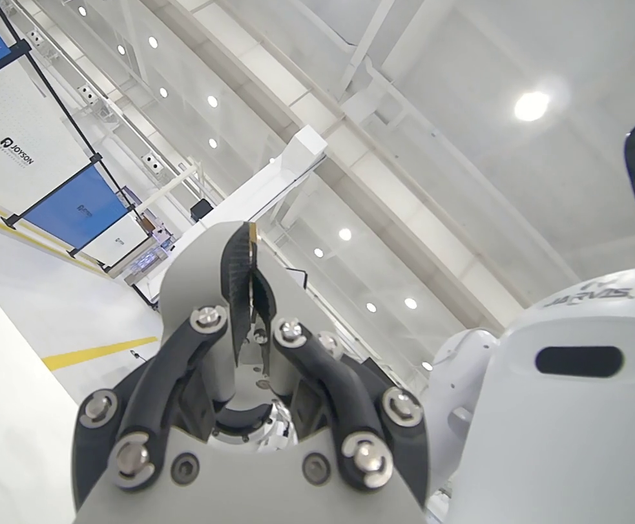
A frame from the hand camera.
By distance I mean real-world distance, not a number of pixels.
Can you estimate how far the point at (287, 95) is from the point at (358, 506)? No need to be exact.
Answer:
My estimate is 6.3 m.
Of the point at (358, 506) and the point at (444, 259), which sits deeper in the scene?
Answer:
The point at (444, 259) is more distant.
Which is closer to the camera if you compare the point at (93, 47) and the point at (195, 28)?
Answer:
The point at (195, 28) is the nearer one.
